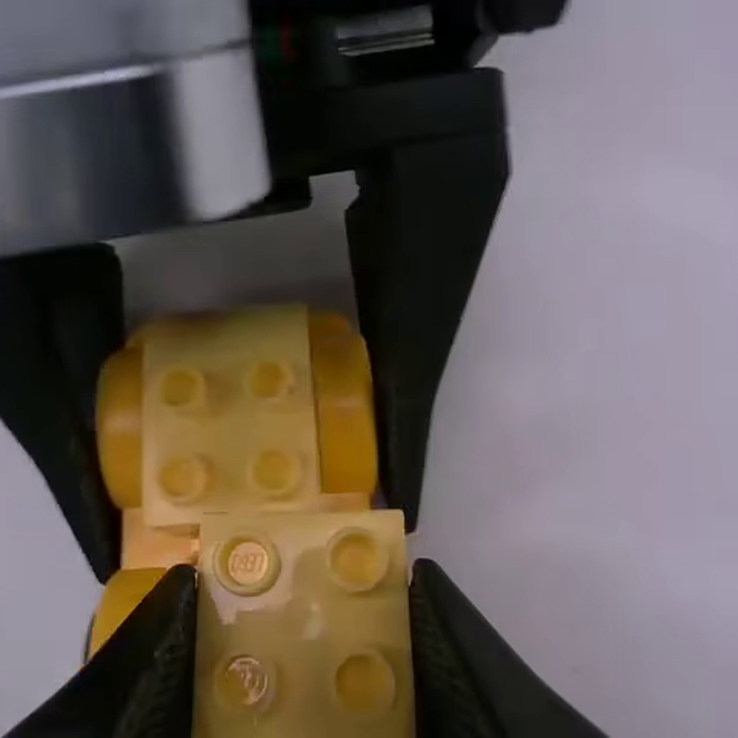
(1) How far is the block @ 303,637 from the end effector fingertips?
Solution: 0.8 cm
